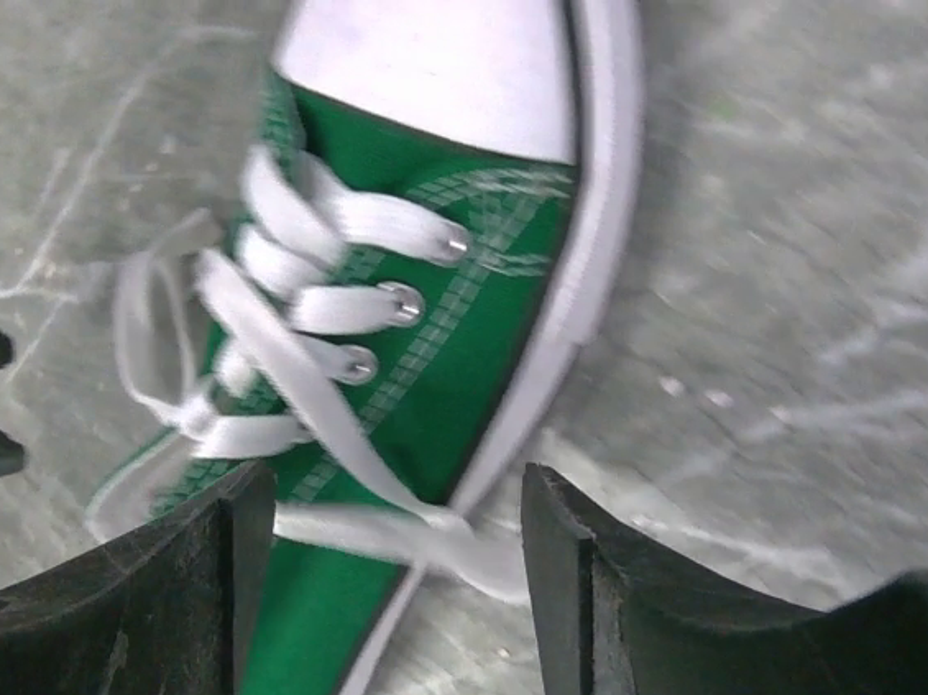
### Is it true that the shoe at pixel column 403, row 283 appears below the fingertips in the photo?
no

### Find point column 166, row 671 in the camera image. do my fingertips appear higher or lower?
higher

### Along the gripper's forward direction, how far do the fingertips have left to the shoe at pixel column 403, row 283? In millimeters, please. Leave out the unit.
33

